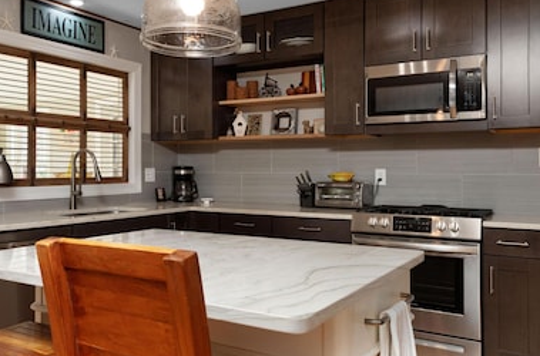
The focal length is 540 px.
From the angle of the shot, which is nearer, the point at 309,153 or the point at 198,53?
the point at 198,53

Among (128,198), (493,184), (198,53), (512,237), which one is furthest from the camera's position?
(128,198)

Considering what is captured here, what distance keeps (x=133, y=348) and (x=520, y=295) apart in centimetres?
274

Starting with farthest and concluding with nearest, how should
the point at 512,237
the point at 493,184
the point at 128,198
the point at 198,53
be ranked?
the point at 128,198
the point at 493,184
the point at 512,237
the point at 198,53

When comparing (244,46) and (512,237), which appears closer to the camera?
(512,237)

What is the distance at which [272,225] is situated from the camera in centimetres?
391

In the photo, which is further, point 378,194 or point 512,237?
point 378,194

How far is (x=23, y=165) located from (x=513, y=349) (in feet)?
10.9

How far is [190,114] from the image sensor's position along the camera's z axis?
4.58m

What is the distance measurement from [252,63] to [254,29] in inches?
10.7

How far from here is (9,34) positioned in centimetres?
343

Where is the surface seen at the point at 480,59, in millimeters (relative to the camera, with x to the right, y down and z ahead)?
(1317, -752, 3489)

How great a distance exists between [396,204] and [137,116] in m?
2.28

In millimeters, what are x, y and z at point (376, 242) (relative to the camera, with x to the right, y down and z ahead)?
(677, 414, 3522)

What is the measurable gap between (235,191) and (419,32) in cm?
206

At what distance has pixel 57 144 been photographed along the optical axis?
12.8 feet

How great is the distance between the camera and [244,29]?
4359 mm

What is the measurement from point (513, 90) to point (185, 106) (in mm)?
2514

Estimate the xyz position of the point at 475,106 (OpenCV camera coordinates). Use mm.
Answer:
(1285, -457, 3502)

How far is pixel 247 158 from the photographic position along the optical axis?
4.76m

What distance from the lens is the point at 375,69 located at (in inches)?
150

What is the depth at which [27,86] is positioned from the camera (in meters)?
3.66

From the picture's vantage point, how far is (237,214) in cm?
407
